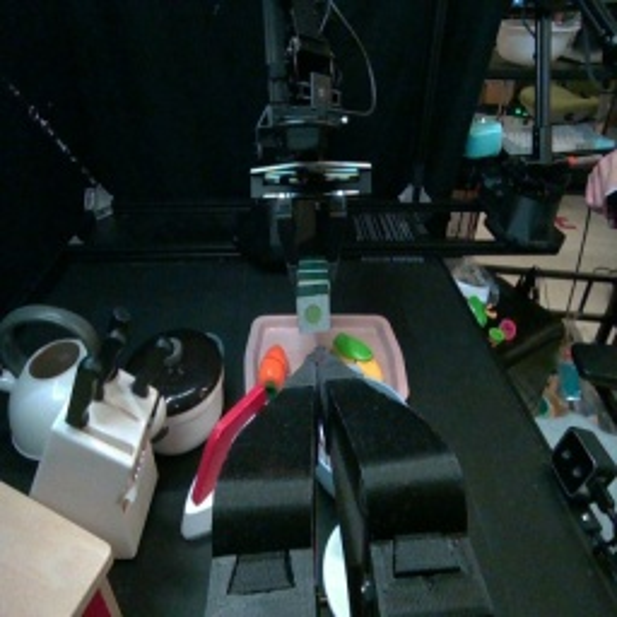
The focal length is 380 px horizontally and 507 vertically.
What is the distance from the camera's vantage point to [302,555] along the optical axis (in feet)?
0.230

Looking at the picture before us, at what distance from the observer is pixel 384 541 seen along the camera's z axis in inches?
2.80

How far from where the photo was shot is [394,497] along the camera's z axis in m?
0.072

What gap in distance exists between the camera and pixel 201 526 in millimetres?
372

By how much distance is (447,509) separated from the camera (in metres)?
0.072
